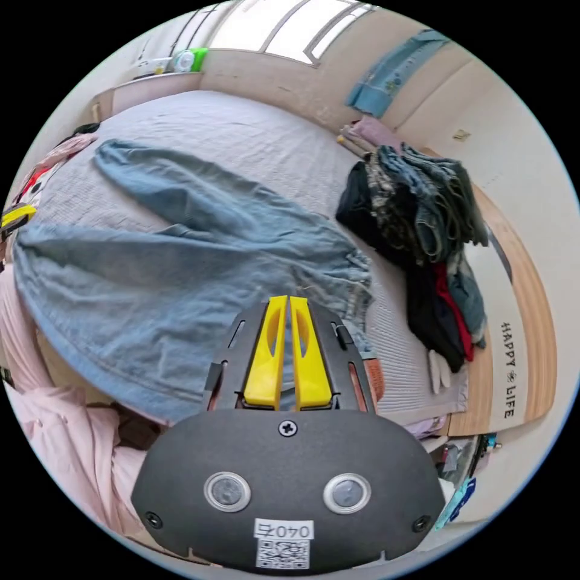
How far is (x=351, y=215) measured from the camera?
480mm

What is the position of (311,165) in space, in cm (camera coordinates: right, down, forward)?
(10.1, -57.3, 60.9)

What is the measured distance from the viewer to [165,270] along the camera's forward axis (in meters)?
0.23

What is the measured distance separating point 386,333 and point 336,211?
1.384ft

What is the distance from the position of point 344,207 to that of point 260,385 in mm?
570

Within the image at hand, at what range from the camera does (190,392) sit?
7.76 inches

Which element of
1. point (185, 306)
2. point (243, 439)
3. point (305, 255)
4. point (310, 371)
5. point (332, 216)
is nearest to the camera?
point (243, 439)

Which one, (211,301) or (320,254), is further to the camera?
(320,254)

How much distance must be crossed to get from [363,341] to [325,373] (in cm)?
29.8

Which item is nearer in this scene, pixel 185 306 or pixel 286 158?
pixel 185 306

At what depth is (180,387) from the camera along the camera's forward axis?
19.5 centimetres

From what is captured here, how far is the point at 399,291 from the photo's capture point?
21.10 inches

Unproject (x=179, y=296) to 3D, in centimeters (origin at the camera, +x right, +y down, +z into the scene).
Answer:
(-17.1, -0.1, 23.6)

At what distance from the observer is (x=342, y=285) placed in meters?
0.35

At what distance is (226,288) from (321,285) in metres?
0.18

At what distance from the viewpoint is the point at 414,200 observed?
0.33 metres

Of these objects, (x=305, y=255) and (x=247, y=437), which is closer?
(x=247, y=437)

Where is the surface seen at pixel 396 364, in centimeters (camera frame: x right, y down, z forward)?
(30.6, 19.0, 40.2)

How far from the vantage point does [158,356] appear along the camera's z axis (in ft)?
0.65

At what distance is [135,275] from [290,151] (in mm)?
761

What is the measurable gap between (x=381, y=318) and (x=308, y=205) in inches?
15.56

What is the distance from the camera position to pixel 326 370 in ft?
0.23

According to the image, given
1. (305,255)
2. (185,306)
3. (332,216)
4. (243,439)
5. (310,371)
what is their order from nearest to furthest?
(243,439)
(310,371)
(185,306)
(305,255)
(332,216)
